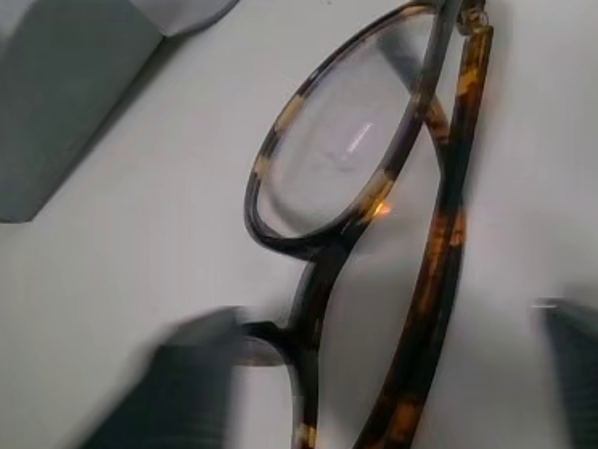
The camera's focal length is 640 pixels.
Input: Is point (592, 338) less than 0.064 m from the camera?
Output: Nope.
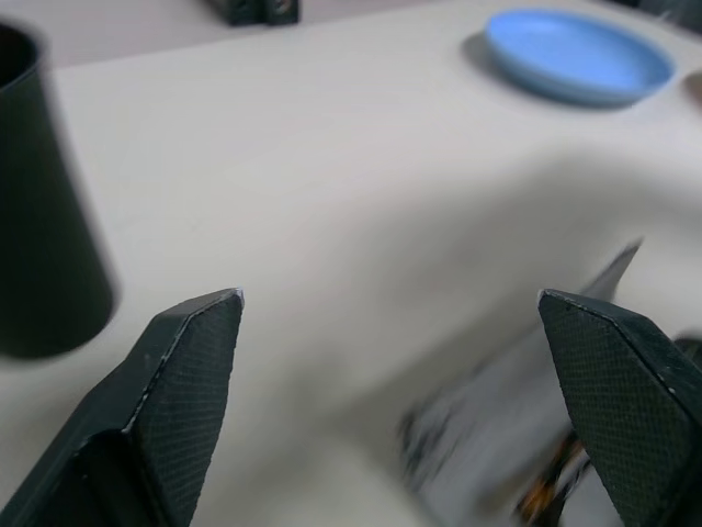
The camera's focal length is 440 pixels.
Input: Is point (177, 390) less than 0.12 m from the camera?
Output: Yep.
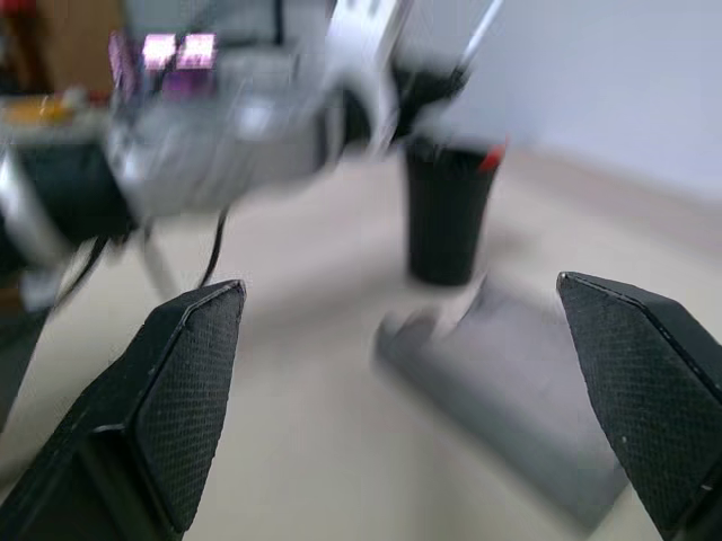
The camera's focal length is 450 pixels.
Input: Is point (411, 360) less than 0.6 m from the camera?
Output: Yep.
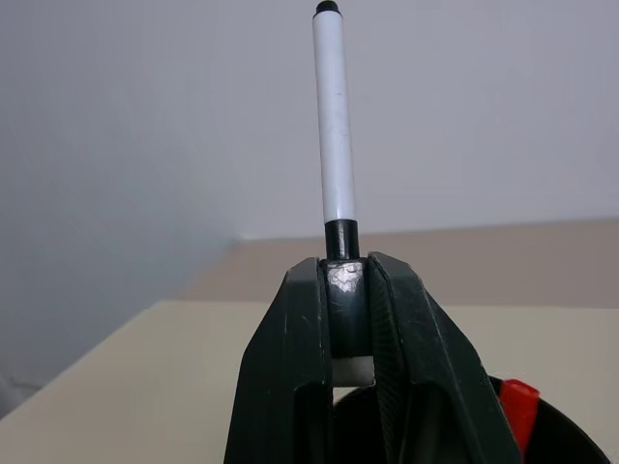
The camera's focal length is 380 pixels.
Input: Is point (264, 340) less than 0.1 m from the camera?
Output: Yep.
